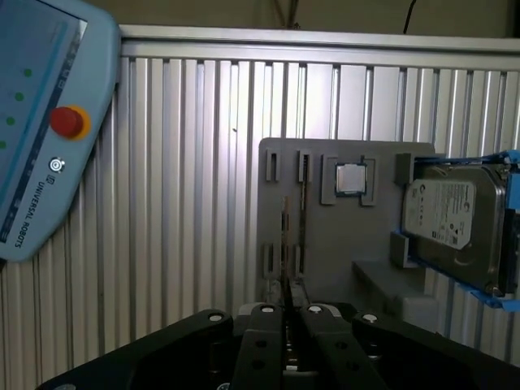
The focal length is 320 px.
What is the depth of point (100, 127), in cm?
37.1
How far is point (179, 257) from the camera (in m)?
0.388
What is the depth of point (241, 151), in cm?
37.7
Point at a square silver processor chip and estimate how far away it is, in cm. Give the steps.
Location: (351, 175)
Edges: (335, 179), (366, 179)
Apparent span = 366 - 335 = 31 px
Real span: about 3.4 cm
Distance = focal length * real span / apparent span = 320 * 3.4 / 31 = 35.1 cm
